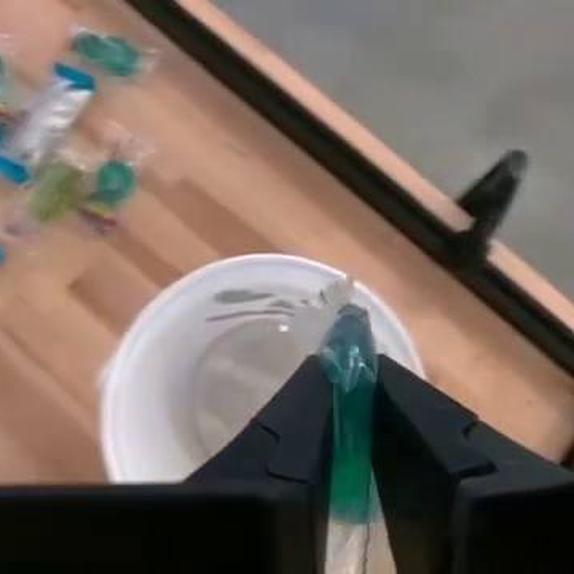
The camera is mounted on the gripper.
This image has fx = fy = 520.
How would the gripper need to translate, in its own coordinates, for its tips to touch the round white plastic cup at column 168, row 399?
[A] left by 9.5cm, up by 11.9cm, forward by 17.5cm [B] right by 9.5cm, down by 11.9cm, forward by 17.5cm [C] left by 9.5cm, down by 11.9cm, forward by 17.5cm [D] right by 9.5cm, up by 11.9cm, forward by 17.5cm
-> C
